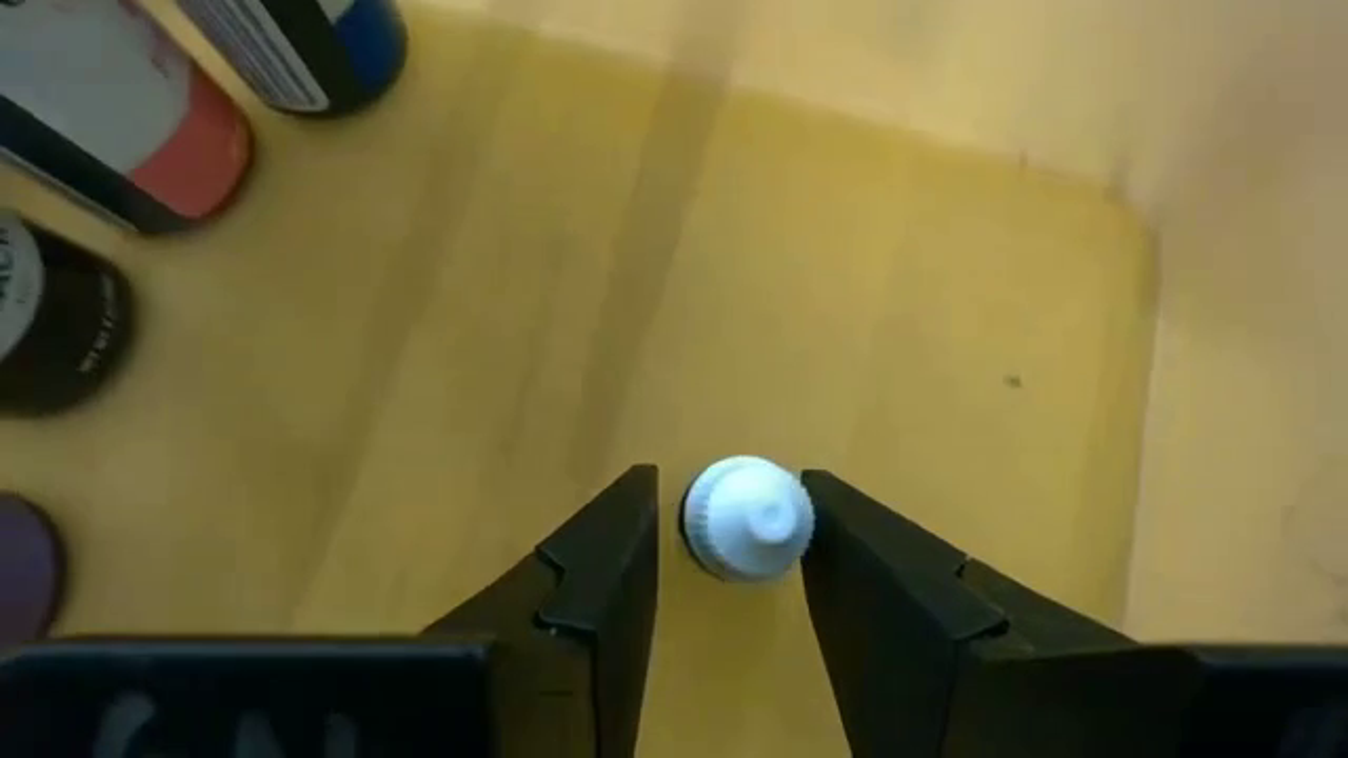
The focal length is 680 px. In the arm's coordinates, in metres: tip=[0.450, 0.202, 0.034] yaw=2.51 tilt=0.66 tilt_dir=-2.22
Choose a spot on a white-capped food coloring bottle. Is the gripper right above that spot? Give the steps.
White-capped food coloring bottle: pixel (746, 516)
Spot straight below the gripper: (742, 504)
Offset right in the image ≈ -0.001 m
Offset up in the image ≈ -0.005 m
Image right, in the arm's axes = (cos(yaw), sin(yaw)) = (cos(2.51), sin(2.51)) = (-0.807, 0.590)
Image up, in the arm's axes = (-sin(yaw), cos(yaw)) = (-0.590, -0.807)
Move = offset right * image right + offset up * image up = -0.001 * (-0.807, 0.590) + (-0.005) * (-0.590, -0.807) = (0.004, 0.003) m
New position = tip + move = (0.450, 0.202) + (0.004, 0.003) = (0.454, 0.205) m
Length of the move = sqrt(0.004^2 + 0.003^2) = 0.005 m
Lined up (within 0.02 m)? 0.005 < 0.02, so yes
